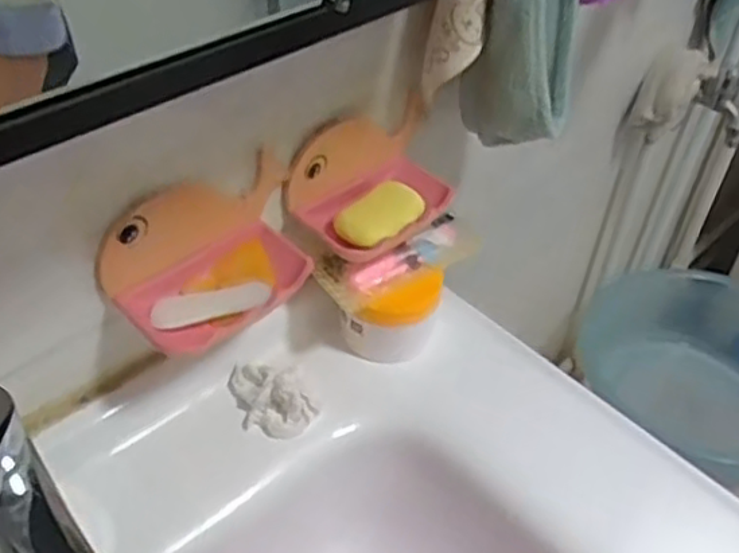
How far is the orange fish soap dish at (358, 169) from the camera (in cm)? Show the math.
Edge pixels: (287, 211), (422, 168)
True size ≈ 11.1 cm
Size in the image = √((422 - 287)² + (211 - 168)²) = 142 px
Focal length ≈ 800 px
Depth = focal length · true size / size in the image = 800 · 11.1 / 142 = 62.5 cm
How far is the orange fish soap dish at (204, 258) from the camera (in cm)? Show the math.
Edge pixels: (96, 279), (286, 172)
True size ≈ 14.9 cm
Size in the image = √((286 - 96)² + (279 - 172)²) = 218 px
Depth = focal length · true size / size in the image = 800 · 14.9 / 218 = 54.7 cm
